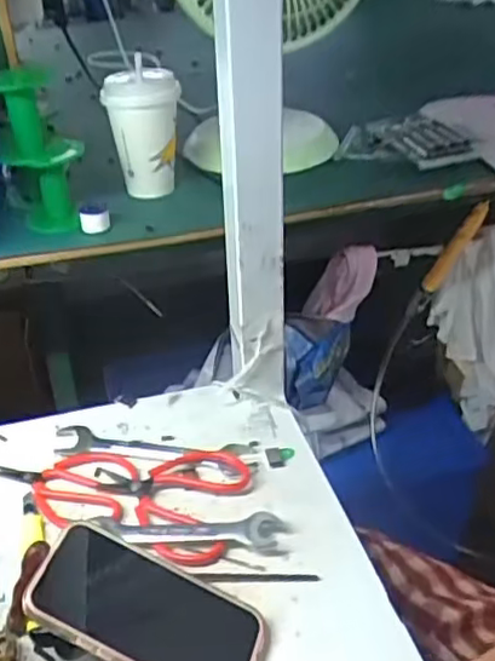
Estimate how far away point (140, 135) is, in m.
0.712
